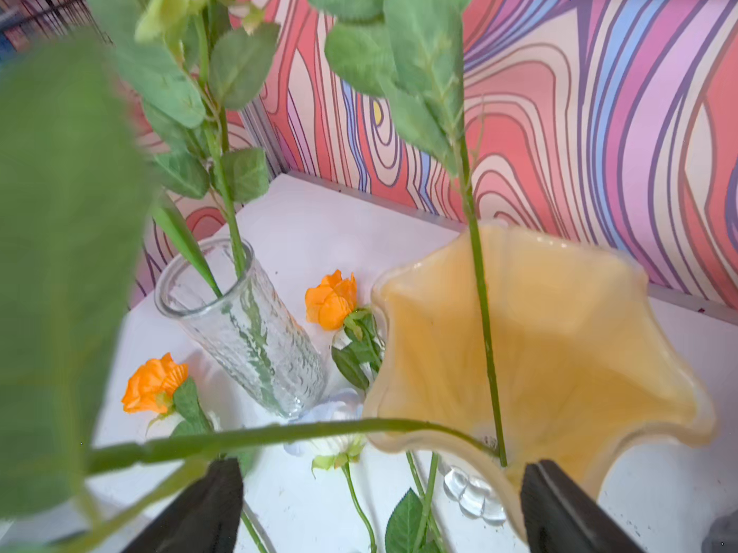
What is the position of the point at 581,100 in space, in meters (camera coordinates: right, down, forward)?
(0.222, -0.171, 0.358)

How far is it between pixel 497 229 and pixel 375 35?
116 mm

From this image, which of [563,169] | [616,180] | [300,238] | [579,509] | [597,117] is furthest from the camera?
[300,238]

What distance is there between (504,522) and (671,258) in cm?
34.2

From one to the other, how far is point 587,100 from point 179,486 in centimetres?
48.8

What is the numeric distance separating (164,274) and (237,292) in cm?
7.3

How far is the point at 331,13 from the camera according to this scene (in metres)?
0.152

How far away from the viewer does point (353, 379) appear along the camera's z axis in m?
0.393

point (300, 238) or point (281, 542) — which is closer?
point (281, 542)

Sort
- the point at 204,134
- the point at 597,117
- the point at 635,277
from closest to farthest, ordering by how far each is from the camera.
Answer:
the point at 635,277
the point at 204,134
the point at 597,117

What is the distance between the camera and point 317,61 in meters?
0.534

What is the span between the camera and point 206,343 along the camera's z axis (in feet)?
0.961

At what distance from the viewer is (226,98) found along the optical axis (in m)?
0.219

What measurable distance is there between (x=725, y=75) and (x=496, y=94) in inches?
7.87

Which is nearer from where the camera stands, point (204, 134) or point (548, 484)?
point (548, 484)

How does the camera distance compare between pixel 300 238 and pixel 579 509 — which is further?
pixel 300 238

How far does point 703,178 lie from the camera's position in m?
0.333

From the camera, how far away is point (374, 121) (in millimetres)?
546

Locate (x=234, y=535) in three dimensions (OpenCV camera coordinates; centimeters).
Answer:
(-3.5, 6.4, 9.6)

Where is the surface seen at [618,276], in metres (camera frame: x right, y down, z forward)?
(0.126, 0.000, 0.171)

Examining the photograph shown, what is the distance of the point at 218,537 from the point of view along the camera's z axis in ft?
0.289

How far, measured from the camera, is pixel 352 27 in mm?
156

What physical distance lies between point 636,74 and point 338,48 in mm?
312
